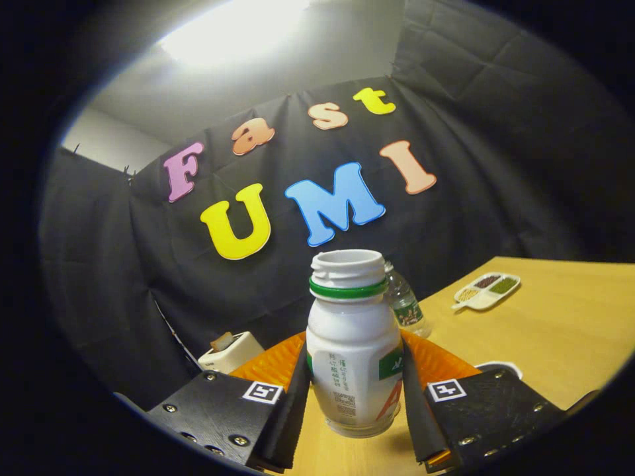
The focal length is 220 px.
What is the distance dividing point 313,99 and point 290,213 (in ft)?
2.48

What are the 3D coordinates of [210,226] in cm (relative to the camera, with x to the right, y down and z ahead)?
(-47.5, -6.1, 86.9)

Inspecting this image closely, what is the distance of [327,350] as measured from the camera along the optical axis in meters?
0.09

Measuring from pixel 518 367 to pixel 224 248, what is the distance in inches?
38.40

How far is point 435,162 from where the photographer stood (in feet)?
2.66

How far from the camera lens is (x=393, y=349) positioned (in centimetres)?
9.0

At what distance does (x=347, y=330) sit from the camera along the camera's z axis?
0.291 feet

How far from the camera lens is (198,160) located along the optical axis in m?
0.95

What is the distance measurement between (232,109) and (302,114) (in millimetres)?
480

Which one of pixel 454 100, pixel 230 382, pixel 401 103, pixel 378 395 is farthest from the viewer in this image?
pixel 401 103

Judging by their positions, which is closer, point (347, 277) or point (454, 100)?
point (347, 277)

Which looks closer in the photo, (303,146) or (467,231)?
(467,231)

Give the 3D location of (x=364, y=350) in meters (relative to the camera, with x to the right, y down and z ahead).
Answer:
(0.020, 0.059, 0.086)

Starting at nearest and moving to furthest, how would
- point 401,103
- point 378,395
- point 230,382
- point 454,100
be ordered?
point 230,382
point 378,395
point 454,100
point 401,103

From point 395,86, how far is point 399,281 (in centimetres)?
123.2

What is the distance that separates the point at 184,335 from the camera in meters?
0.76

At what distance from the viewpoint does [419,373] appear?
0.07 meters

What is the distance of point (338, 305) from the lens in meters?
0.09

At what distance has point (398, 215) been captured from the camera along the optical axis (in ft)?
2.64

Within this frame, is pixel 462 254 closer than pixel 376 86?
Yes

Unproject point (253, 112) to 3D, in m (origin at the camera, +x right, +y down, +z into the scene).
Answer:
(-0.397, -0.790, 0.978)

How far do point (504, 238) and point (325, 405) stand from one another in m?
0.99

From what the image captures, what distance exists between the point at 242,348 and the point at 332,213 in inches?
24.50
